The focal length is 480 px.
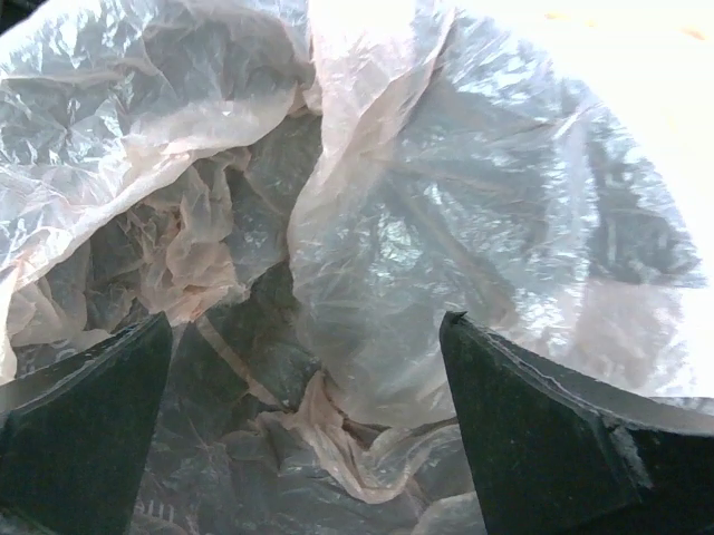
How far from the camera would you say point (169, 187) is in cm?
18.0

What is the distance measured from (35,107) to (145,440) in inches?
3.54

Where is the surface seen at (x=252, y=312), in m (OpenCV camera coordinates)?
(-0.068, 0.029, 0.306)

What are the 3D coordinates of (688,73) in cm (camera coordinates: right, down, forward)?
(29.1, -17.2, 45.4)

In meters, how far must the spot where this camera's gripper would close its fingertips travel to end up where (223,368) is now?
0.168

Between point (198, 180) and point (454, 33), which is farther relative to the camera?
point (198, 180)

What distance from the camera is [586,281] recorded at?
15.9 cm

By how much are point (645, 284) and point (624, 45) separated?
36.9 centimetres

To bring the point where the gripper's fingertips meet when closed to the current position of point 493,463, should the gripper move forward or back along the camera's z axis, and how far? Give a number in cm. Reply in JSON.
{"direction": "back", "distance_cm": 3.7}

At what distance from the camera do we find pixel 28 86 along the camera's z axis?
11.1cm

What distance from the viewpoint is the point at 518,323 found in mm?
169

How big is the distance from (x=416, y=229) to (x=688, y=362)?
0.092 m

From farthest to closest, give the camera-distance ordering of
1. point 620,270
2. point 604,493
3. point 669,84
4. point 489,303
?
1. point 669,84
2. point 489,303
3. point 620,270
4. point 604,493

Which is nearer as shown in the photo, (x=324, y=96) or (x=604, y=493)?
(x=604, y=493)

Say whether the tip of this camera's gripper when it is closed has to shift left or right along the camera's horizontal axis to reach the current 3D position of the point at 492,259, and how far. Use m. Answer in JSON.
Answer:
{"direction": "right", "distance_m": 0.063}

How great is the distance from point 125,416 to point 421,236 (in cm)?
11.9

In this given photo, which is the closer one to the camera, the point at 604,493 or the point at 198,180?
the point at 604,493

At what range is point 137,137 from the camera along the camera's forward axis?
12.9cm

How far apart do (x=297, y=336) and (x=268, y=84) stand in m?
0.189

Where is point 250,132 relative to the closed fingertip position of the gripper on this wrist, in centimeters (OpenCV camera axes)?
(-1.8, -6.1, 0.4)

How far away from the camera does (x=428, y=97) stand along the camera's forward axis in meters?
0.147

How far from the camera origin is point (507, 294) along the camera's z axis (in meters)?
0.171

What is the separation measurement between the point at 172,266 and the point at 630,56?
0.430 metres

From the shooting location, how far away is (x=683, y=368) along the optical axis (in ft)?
0.487

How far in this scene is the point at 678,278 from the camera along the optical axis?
0.489 feet

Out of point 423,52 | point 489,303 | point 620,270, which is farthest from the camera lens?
point 489,303

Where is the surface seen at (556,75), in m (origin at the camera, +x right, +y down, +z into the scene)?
(0.054, -0.053, 0.137)
